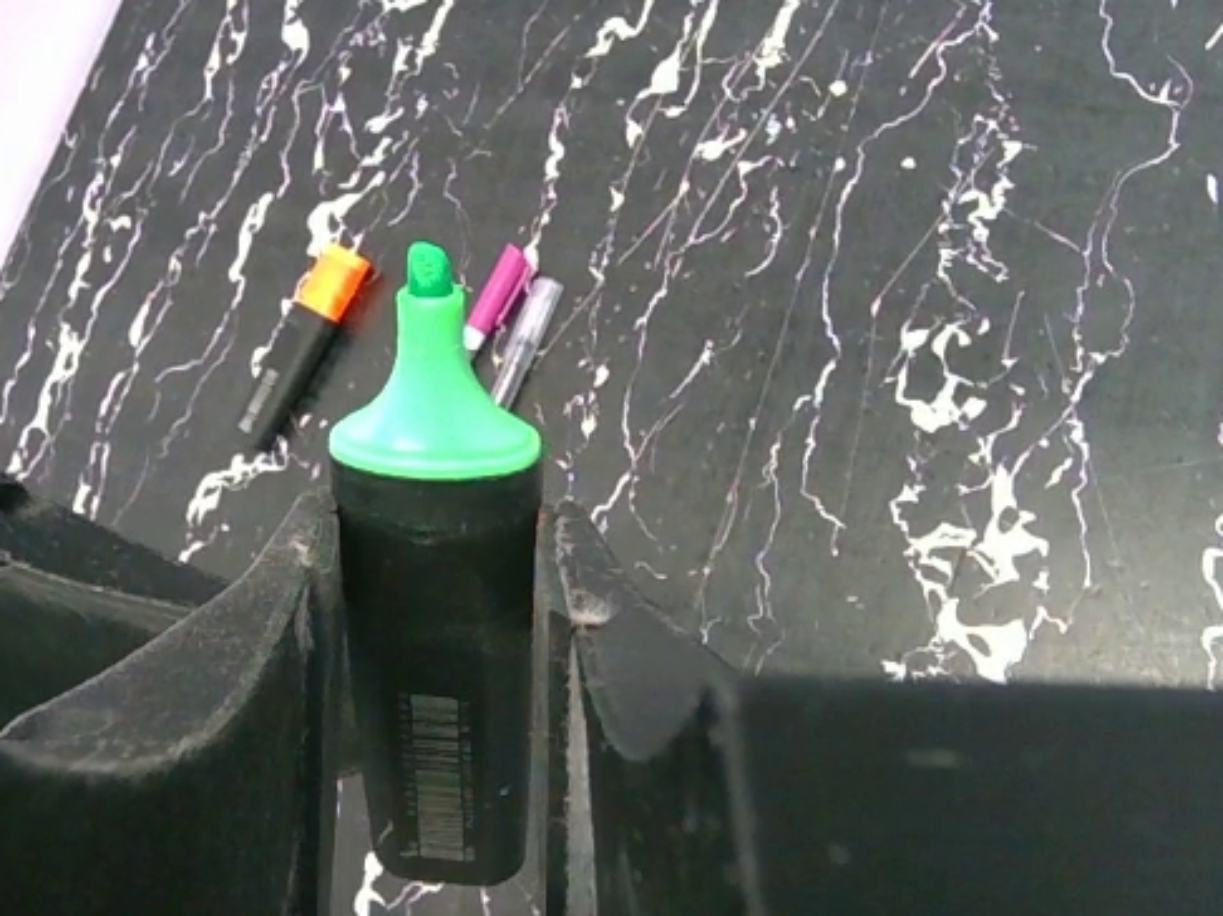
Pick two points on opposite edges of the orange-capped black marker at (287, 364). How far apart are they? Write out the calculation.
Real size ≈ 10.5 cm
Opposite edges: (246, 441), (350, 251)
Apparent size = √((350 − 246)² + (441 − 251)²) = 217 px
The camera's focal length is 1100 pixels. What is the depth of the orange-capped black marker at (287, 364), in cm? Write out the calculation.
Depth = focal length × real size ÷ apparent size = 1100 × 10.5 ÷ 217 = 53.2 cm
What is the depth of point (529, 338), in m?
0.47
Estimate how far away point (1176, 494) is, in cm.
34.3
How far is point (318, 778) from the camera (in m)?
0.10
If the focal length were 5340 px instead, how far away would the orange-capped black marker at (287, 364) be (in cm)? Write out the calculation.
Depth = focal length × real size ÷ apparent size = 5340 × 10.5 ÷ 217 = 258.4 cm
